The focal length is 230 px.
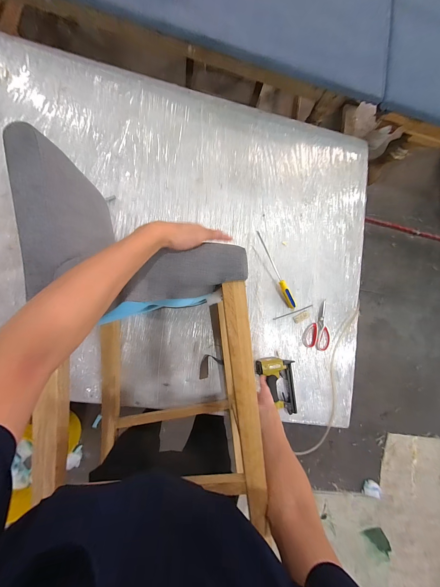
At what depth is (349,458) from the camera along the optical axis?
4.900 ft

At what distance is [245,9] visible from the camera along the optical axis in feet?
2.79

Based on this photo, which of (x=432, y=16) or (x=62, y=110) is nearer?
(x=62, y=110)

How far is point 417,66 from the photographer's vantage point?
1.31m

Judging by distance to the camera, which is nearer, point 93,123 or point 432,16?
point 93,123

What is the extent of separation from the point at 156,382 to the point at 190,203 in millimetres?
639

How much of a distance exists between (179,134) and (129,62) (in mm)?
1327

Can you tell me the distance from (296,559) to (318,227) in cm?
93.2

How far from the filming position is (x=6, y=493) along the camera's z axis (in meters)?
0.20

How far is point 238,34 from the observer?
0.90 m

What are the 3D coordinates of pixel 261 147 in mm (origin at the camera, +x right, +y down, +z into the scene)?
(169, -592, 930)

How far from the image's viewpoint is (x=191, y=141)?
2.876 ft

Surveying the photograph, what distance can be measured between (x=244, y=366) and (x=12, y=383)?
0.32 m

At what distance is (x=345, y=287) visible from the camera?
0.92 metres

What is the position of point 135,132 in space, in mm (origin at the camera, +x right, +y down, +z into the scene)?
(-309, -589, 842)

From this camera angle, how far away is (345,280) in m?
0.92

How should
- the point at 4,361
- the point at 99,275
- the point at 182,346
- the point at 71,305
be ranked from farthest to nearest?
the point at 182,346 > the point at 99,275 > the point at 71,305 > the point at 4,361

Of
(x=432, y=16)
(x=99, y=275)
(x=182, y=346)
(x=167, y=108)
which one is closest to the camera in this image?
(x=99, y=275)

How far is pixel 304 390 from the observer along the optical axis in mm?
846

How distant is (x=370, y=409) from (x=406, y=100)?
1.94 metres

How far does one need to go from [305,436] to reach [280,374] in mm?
919

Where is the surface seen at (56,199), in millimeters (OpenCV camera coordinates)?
(-331, -190, 465)

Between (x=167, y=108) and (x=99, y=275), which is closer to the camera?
(x=99, y=275)
